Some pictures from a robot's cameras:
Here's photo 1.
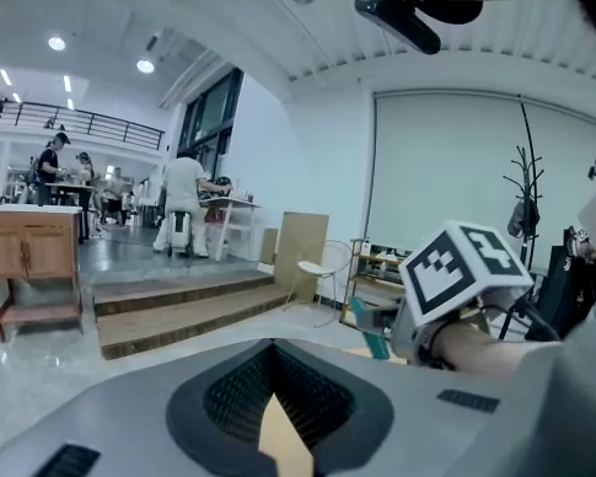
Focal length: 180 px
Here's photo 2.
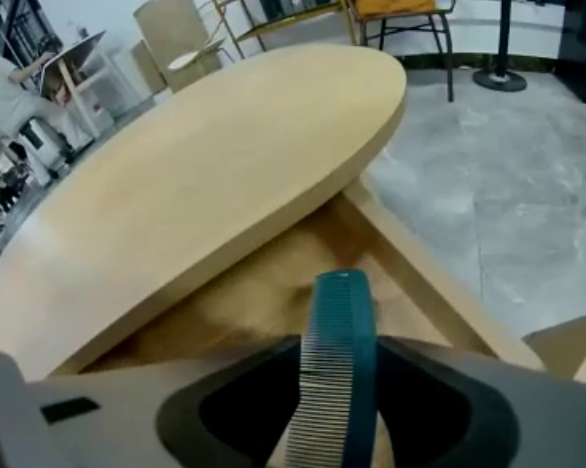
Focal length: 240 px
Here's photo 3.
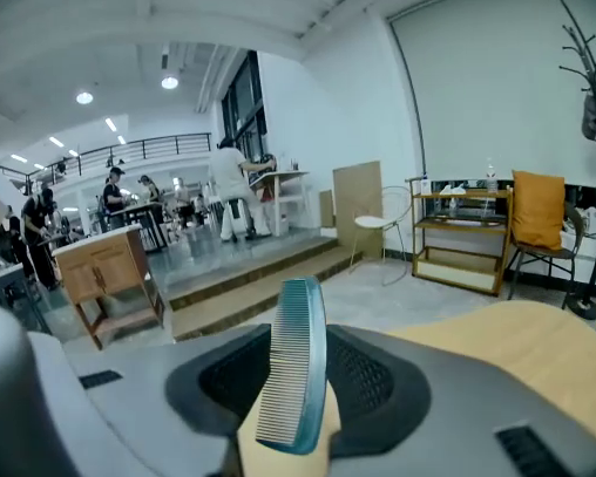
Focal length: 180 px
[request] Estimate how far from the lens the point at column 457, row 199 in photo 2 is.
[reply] about 2.0 feet
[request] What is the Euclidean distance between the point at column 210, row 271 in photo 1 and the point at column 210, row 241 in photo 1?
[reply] about 1.8 feet
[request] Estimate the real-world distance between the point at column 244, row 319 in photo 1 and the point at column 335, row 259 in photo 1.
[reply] about 3.7 feet
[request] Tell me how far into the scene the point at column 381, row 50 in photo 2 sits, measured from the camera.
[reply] about 3.6 feet
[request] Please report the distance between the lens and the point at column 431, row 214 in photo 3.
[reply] about 4.8 feet
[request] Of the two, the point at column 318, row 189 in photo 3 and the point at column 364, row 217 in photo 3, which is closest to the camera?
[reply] the point at column 364, row 217 in photo 3
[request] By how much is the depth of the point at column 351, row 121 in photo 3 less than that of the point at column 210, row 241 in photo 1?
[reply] 1.8 feet
